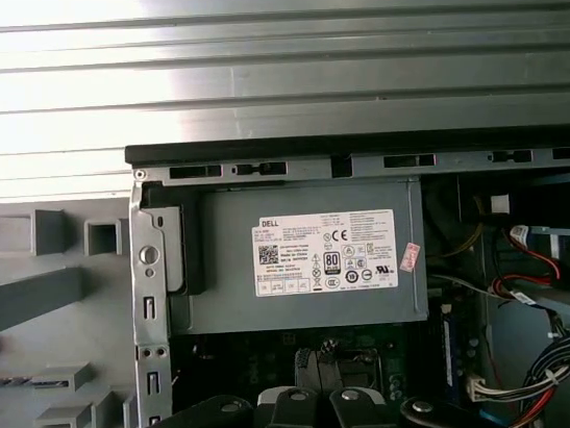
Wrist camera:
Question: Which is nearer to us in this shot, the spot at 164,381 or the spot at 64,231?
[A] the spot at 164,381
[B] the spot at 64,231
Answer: A

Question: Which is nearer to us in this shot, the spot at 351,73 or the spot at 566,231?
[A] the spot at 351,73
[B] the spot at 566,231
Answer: B

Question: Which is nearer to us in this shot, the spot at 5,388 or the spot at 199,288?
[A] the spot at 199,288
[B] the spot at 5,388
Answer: A

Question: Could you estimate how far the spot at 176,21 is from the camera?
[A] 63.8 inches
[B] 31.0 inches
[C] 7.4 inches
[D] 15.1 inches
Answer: D

